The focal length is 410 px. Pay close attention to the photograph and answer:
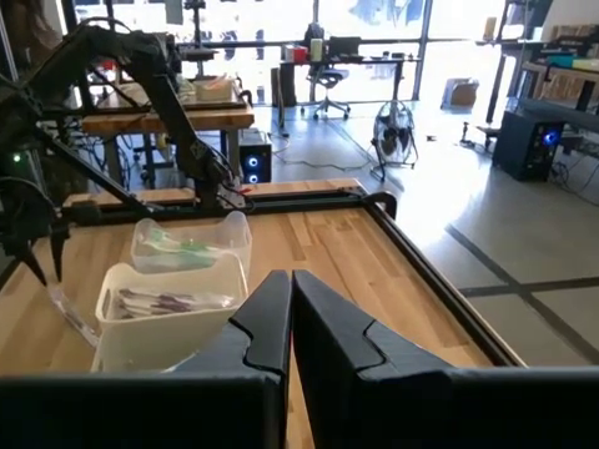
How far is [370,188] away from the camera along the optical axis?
3.184m

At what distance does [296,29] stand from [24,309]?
14.384 ft

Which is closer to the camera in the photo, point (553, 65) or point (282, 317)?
point (282, 317)

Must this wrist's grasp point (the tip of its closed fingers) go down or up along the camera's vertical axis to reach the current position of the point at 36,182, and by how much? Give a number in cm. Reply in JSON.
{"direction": "up", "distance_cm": 7.7}

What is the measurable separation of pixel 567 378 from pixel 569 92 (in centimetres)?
417.7

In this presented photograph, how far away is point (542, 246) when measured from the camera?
2.540 metres

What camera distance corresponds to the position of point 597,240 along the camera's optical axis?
2622mm

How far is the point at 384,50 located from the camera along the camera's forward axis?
4540mm

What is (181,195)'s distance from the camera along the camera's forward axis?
0.974m

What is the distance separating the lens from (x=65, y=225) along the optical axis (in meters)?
0.583

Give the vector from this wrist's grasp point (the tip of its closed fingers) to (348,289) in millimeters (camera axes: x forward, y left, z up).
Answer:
(579, -80, -91)

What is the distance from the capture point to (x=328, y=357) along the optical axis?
76 mm

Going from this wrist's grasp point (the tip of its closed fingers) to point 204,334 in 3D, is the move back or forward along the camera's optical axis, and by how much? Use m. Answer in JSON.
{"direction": "forward", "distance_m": 0.401}

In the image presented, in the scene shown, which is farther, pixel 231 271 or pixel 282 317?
pixel 231 271

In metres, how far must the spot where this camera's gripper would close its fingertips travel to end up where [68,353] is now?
0.551

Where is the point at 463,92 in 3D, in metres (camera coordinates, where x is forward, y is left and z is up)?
(4.612, -1.775, 1.439)

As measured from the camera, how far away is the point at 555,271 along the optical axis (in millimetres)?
2314

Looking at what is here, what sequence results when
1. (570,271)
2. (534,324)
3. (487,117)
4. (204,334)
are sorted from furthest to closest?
1. (487,117)
2. (570,271)
3. (534,324)
4. (204,334)

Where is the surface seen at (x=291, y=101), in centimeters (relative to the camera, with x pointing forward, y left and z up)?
(454.6, 10.2, 137.0)

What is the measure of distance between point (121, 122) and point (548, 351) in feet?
6.677

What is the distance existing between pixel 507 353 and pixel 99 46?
0.716m

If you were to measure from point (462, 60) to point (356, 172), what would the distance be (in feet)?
7.043

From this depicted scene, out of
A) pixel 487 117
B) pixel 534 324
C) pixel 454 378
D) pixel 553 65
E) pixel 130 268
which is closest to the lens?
pixel 454 378

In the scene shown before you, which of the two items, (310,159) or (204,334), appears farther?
(310,159)

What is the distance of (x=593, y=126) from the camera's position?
306.6 centimetres

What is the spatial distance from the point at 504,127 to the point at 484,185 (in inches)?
23.00

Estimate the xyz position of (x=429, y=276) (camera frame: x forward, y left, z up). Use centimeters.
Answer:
(71.0, -21.7, -8.7)
